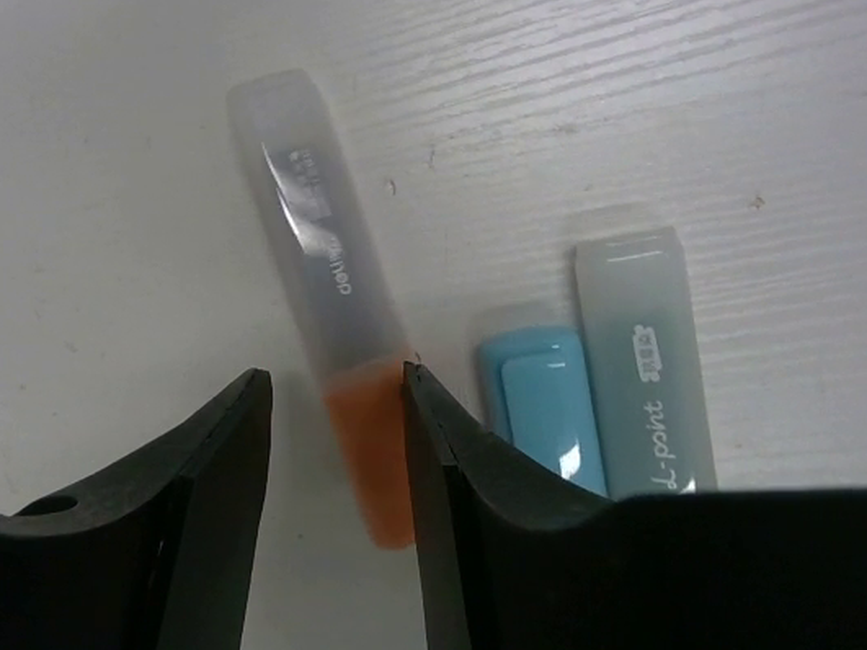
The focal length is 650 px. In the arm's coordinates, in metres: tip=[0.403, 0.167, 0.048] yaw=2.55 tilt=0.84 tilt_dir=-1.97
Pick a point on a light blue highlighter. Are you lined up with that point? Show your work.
Light blue highlighter: at (531, 366)
Spot straight below the gripper: (350, 370)
Gap right in the picture ≈ 0.043 m
Gap up in the picture ≈ 0.004 m
Picture right, in the arm's axes = (cos(yaw), sin(yaw)) = (cos(2.55), sin(2.55)) = (-0.830, 0.558)
Picture up, in the arm's axes = (-sin(yaw), cos(yaw)) = (-0.558, -0.830)
Move = gap right · picture right + gap up · picture up = 0.043 · (-0.830, 0.558) + 0.004 · (-0.558, -0.830) = (-0.038, 0.021) m
New position = tip + move = (0.403, 0.167) + (-0.038, 0.021) = (0.365, 0.188) m
Length of the move = √((-0.038)² + 0.021²) = 0.043 m
Lined up (within 0.02 m)? 0.043 ≥ 0.02, so no
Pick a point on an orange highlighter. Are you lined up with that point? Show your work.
Orange highlighter: at (293, 157)
Spot straight below the gripper: (350, 370)
Gap right in the picture ≈ -0.015 m
Gap up in the picture ≈ 0.053 m
Picture right, in the arm's axes = (cos(yaw), sin(yaw)) = (cos(2.55), sin(2.55)) = (-0.830, 0.558)
Picture up, in the arm's axes = (-sin(yaw), cos(yaw)) = (-0.558, -0.830)
Move = gap right · picture right + gap up · picture up = -0.015 · (-0.830, 0.558) + 0.053 · (-0.558, -0.830) = (-0.017, -0.052) m
New position = tip + move = (0.403, 0.167) + (-0.017, -0.052) = (0.386, 0.115) m
Length of the move = √((-0.017)² + (-0.052)²) = 0.055 m
Lined up (within 0.02 m)? 0.055 ≥ 0.02, so no
